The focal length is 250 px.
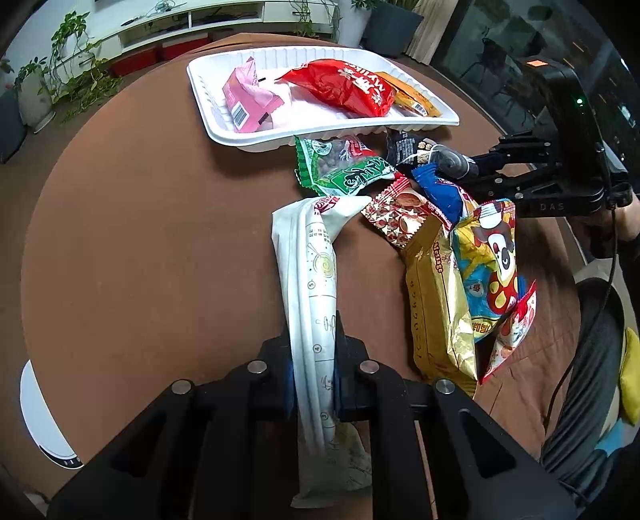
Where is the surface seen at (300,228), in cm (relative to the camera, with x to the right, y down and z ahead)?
(-0.6, -1.3, 11.3)

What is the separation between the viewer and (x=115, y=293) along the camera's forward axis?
12.8cm

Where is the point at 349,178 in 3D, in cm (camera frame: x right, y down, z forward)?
(2.6, -5.8, 17.5)

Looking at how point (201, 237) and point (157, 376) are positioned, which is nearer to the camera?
point (157, 376)

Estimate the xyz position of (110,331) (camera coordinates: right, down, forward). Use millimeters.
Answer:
(-135, 49, 117)

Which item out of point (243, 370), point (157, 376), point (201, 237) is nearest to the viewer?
point (243, 370)

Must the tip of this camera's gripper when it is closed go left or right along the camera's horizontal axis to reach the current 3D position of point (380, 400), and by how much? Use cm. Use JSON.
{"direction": "right", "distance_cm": 2.0}

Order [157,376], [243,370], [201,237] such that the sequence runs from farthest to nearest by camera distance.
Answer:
[201,237]
[157,376]
[243,370]

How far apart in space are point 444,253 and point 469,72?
287.9 centimetres

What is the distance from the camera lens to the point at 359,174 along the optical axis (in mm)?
176

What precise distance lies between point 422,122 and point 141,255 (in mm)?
280

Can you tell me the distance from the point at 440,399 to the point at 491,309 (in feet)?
0.305

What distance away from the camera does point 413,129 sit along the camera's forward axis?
0.227m

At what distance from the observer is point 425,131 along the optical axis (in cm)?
24.7

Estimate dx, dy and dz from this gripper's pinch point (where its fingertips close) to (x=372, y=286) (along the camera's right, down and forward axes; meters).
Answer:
(0.038, -0.016, 0.027)

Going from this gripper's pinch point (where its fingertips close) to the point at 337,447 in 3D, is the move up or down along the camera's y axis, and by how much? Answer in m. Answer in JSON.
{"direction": "down", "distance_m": 0.043}

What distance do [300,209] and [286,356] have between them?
0.229 feet

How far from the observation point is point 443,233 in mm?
124

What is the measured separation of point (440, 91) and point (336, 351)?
482 mm

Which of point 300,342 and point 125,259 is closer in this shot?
point 300,342

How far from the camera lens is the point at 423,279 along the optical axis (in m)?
0.133

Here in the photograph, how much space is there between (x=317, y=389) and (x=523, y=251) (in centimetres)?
26.7

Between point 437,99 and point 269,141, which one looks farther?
point 437,99

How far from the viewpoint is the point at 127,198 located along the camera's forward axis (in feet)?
0.513

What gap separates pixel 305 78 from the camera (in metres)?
0.212

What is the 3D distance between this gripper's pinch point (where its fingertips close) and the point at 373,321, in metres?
0.042

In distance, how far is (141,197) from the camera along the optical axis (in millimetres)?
159
